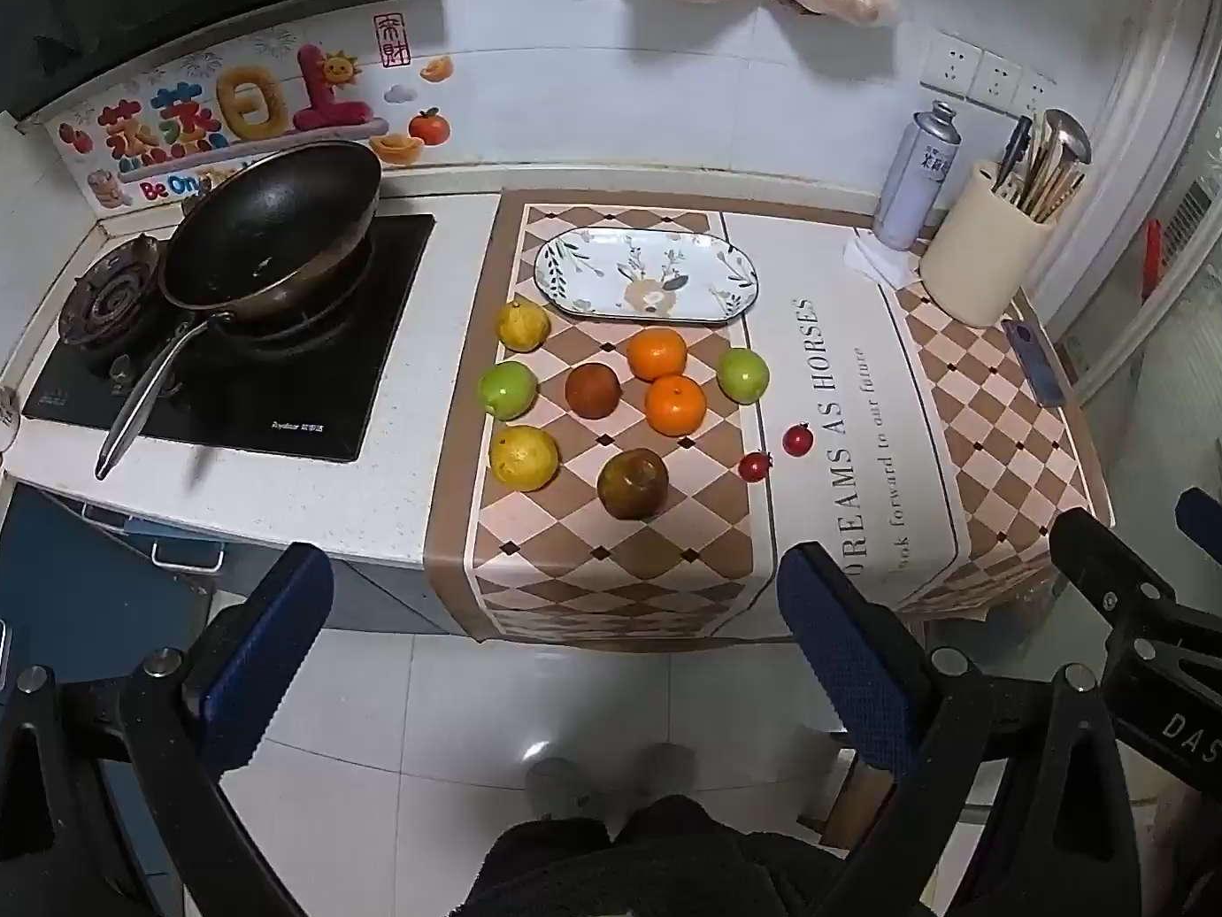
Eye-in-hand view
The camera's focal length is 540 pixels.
Width of the small brown fruit at (594, 390) please.
[A] 59 millimetres
[B] 15 millimetres
[C] 30 millimetres
A
Width of the larger brown fruit at (634, 483) please.
[A] 66 millimetres
[B] 32 millimetres
A
How much distance lies between the small brown fruit at (594, 390) and the larger brown fruit at (634, 483), point to point?
[A] 114 millimetres
[B] 191 millimetres
[C] 69 millimetres
A
Which of these two is further from the camera: the black wok at (275, 234), the larger brown fruit at (634, 483)?
[A] the black wok
[B] the larger brown fruit
A
What's the camera depth reading for the small brown fruit at (594, 390)?
[A] 258 millimetres
[B] 178 millimetres
[C] 374 millimetres
[D] 543 millimetres
D
how far apart the black wok at (275, 234) and the empty oval patterned plate at (644, 275)
[A] 513 millimetres
[B] 1055 millimetres
[C] 250 millimetres
[D] 122 millimetres
A
